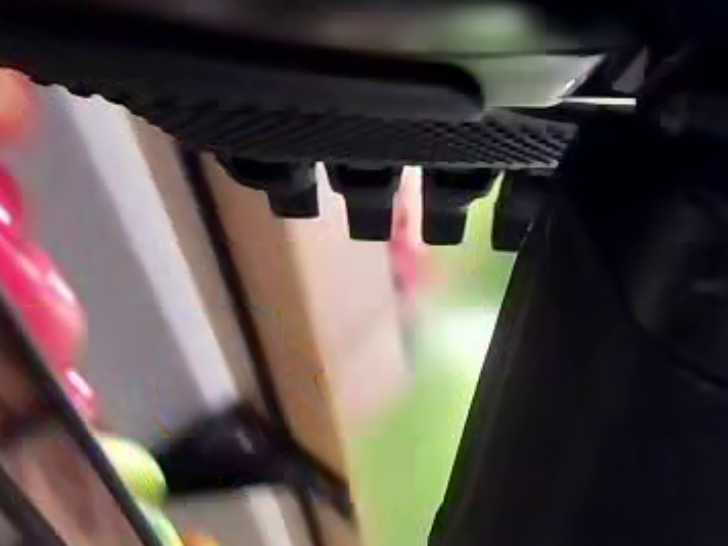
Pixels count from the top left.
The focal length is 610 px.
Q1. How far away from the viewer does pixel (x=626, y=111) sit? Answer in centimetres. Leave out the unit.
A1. 6.1

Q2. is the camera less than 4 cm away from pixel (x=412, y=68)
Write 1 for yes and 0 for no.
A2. 0

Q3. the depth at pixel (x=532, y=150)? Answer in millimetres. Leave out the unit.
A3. 84

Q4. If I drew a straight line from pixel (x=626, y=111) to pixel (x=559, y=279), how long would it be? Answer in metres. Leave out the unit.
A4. 0.020

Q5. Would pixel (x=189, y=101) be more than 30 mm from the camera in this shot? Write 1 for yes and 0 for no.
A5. 1

